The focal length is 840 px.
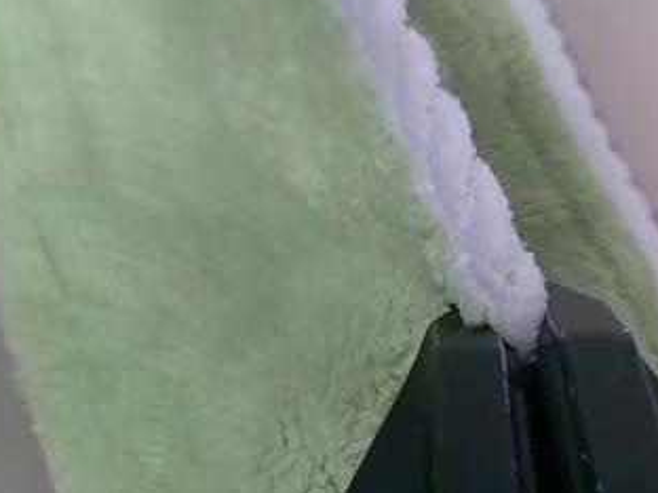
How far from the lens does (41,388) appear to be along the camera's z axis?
132 mm

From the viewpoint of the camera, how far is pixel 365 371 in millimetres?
104

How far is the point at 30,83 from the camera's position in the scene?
156 mm

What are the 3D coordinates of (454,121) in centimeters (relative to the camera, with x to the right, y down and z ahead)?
(1.3, -1.3, 8.8)

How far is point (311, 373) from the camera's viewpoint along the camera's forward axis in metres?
0.11

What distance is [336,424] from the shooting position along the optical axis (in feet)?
0.34

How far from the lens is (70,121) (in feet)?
0.49

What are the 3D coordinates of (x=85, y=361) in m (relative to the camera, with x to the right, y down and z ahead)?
(-0.036, 0.017, 0.128)

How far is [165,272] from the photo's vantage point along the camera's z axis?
0.13 m

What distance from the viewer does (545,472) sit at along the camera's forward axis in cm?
6.9

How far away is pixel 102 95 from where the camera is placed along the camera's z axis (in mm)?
149

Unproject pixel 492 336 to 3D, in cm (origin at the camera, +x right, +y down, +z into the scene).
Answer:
(1.5, 0.8, 7.6)
